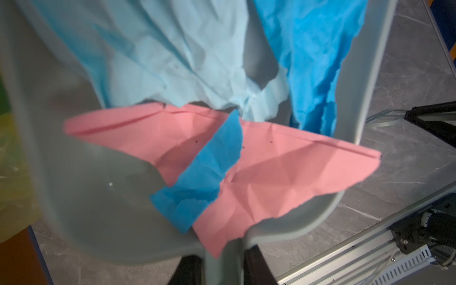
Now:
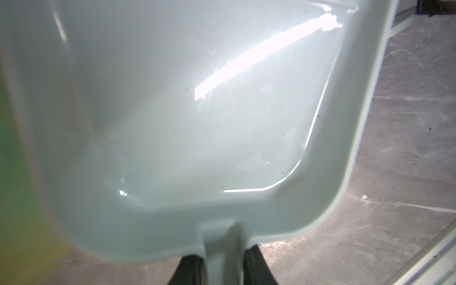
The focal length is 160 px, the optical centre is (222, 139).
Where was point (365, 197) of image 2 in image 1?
hidden
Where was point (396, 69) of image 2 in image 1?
[374, 102]
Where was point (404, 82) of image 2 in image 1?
[376, 115]
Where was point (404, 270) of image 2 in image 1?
[329, 251]
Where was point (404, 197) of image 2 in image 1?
[347, 201]
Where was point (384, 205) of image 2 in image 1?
hidden
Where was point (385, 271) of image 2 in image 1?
[317, 248]
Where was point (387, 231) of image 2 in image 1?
[327, 222]
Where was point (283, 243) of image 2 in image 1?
hidden
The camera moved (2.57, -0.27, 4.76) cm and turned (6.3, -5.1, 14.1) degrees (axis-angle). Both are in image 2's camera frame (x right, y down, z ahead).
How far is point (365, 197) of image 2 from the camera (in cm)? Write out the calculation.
Match in image 1: hidden, so can't triangulate
Depth ≈ 31.2 cm
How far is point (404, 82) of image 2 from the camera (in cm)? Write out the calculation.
Match in image 1: (376, 115)
Lens distortion: small
With the camera's turn undone = (376, 115) rotated by (-6.3, 5.1, -14.1) degrees = (392, 90)
Disparity in x = 392 − 404 = -12 px
Pixels from centre = 392 − 222 = 170 px
Depth = (focal length × move right − pixels from centre × move ahead) / disparity = (160 × 2.57 − 170 × 4.76) / (-12) = (411.2 − 809.2) / (-12) = -398 / (-12) = 33.2 cm
